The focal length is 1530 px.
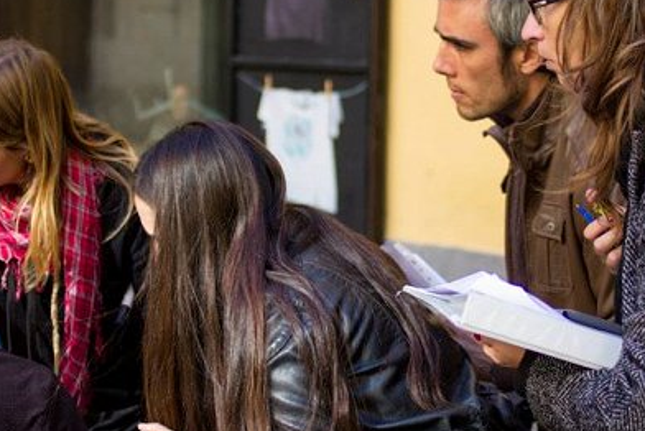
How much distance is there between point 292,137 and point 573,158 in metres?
3.46

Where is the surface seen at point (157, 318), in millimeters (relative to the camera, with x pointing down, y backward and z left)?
(187, -2778, 301)

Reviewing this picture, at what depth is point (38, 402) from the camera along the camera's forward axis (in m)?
2.40

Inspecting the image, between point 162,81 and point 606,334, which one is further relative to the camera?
point 162,81

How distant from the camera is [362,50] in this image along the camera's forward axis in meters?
6.22

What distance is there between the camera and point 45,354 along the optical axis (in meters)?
3.63

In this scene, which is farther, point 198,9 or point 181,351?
point 198,9

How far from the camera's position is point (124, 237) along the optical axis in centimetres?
371

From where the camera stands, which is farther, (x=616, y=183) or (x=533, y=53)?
(x=533, y=53)

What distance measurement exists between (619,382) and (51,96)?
1954 millimetres

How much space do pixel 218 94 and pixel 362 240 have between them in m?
4.45

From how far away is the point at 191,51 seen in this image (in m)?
7.39

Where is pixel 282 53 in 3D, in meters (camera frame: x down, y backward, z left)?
(-0.69, -6.50, 0.17)

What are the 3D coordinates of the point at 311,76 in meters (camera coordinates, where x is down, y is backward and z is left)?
(-0.58, -6.40, 0.04)

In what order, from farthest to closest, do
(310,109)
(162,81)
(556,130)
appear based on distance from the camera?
(162,81) → (310,109) → (556,130)

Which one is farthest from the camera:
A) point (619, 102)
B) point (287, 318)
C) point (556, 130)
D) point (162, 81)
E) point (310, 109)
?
point (162, 81)

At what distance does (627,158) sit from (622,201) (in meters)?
0.31

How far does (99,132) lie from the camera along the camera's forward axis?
3838 mm

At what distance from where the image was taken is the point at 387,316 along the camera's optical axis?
2746mm

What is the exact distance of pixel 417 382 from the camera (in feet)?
8.86

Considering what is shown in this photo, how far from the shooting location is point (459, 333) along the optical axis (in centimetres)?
298

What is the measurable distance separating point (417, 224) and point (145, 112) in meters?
2.00

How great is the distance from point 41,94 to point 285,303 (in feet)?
4.06
